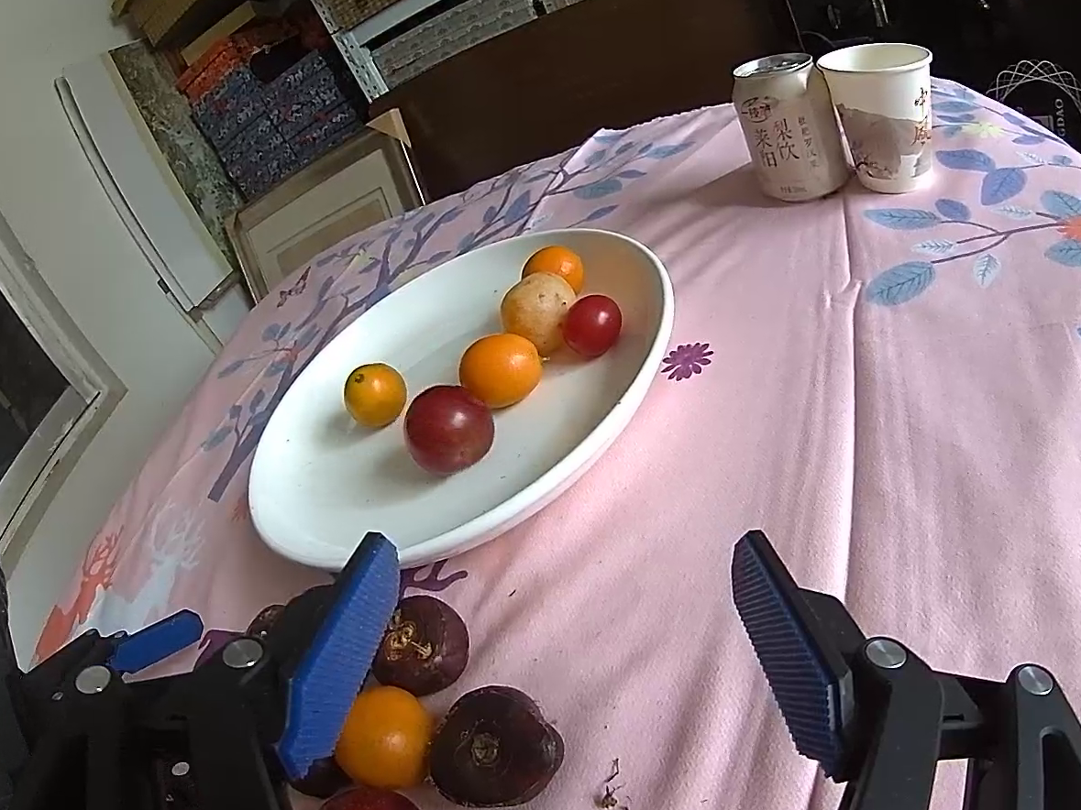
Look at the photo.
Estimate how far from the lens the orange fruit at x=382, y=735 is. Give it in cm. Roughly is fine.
Approximately 15 cm.
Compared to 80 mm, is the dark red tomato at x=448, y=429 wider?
No.
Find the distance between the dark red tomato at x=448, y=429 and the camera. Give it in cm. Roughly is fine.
Approximately 24 cm.
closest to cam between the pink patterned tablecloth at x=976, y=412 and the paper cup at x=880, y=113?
The pink patterned tablecloth.
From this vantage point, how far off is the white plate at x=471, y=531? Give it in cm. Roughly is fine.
Approximately 19 cm.
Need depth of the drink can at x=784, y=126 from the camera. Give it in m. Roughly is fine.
Approximately 0.30 m.
